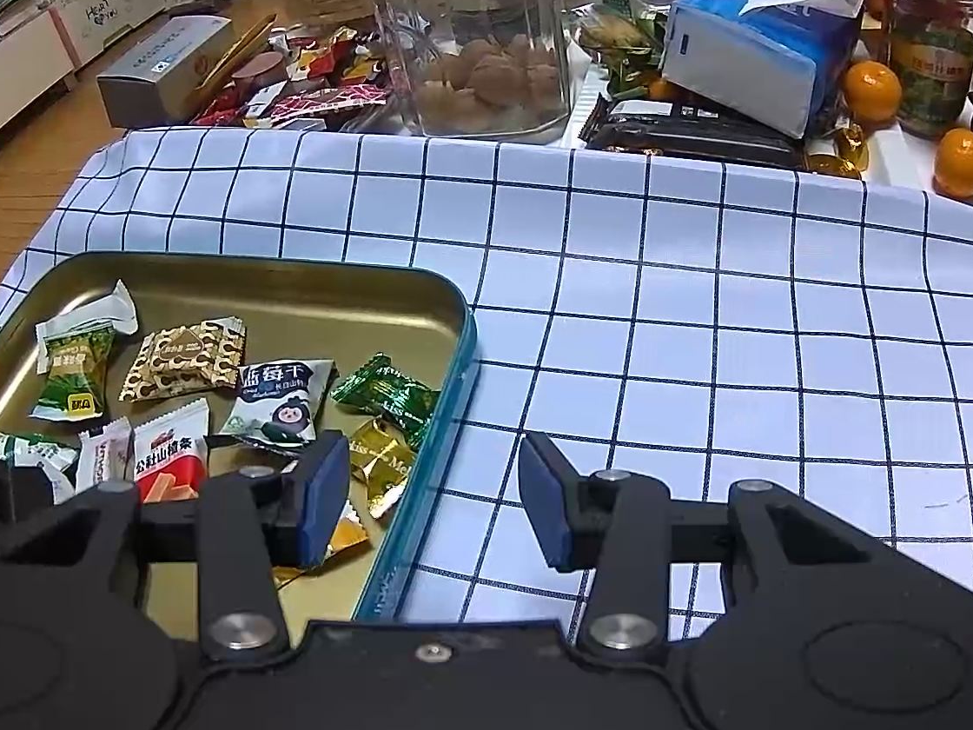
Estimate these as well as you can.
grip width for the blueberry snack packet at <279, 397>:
3.9 centimetres
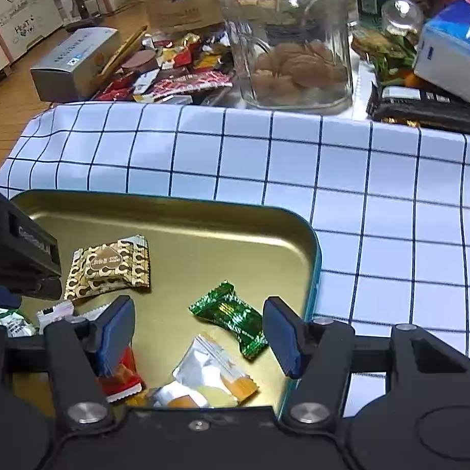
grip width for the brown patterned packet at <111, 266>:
3.9 centimetres
